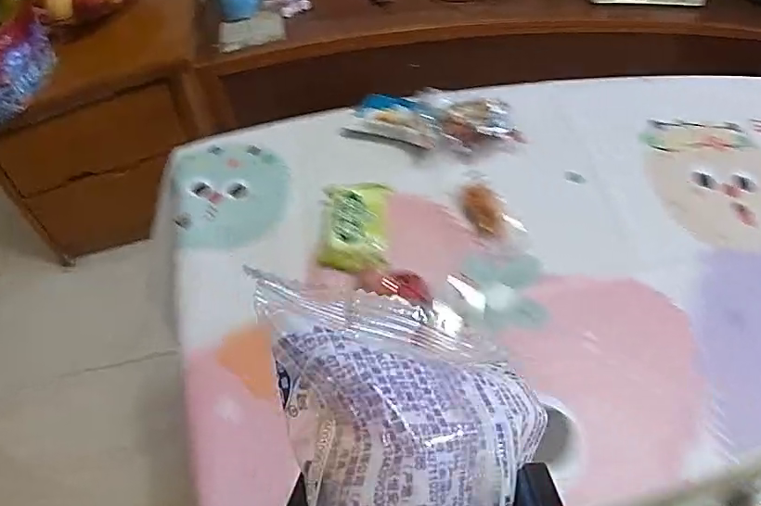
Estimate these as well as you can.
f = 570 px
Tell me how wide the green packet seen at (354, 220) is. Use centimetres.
4.6cm or so.
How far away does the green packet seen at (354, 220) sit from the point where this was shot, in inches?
15.7in or so.
